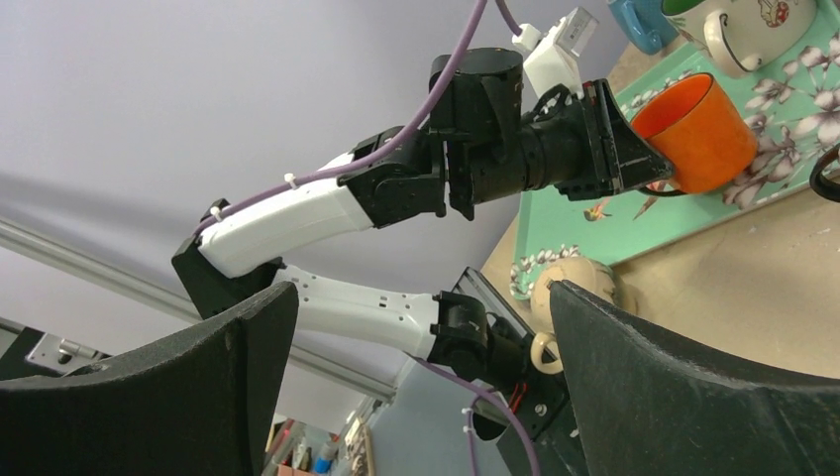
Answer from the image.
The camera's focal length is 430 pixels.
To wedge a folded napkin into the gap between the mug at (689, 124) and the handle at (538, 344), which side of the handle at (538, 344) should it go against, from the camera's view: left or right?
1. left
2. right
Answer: 2. right
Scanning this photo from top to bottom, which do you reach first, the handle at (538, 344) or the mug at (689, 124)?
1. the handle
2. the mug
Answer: 2. the mug
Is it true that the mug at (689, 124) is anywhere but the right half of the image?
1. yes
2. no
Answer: 2. no
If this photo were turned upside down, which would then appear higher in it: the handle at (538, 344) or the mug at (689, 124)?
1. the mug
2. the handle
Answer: 2. the handle
